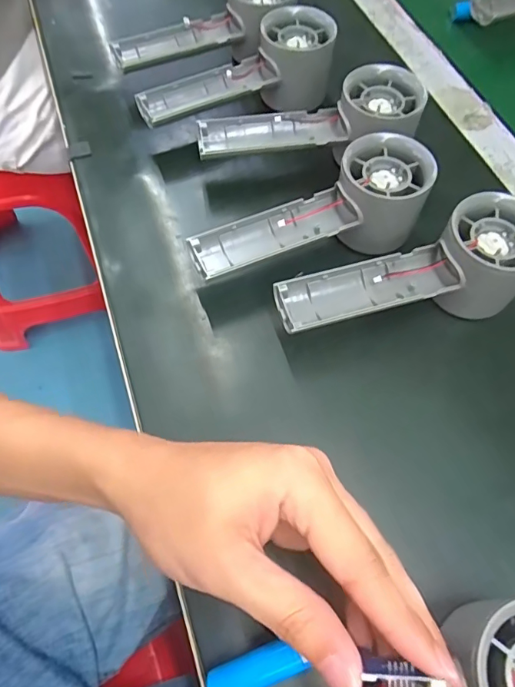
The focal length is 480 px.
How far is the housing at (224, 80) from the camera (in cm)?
38.0
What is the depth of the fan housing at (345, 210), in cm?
31.2
